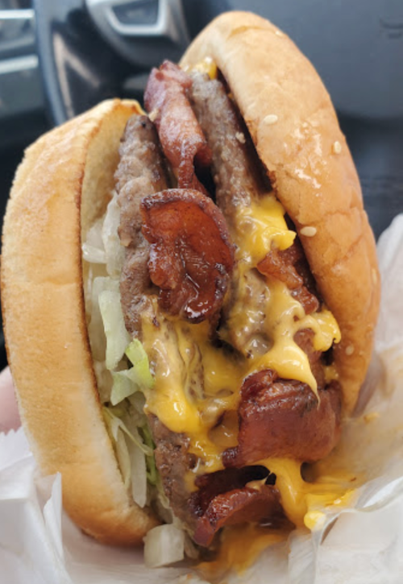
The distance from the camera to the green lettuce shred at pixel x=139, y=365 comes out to 0.227 meters.
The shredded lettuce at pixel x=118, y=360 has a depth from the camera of 0.236 meters.
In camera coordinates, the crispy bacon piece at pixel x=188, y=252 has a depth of 0.234 meters.
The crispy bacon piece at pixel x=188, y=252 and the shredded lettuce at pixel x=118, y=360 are 0.034 meters apart.
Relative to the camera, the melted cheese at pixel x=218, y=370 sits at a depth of 0.237 meters.
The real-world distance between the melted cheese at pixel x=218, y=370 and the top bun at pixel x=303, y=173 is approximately 0.056 meters.
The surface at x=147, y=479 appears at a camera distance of 0.251 meters.
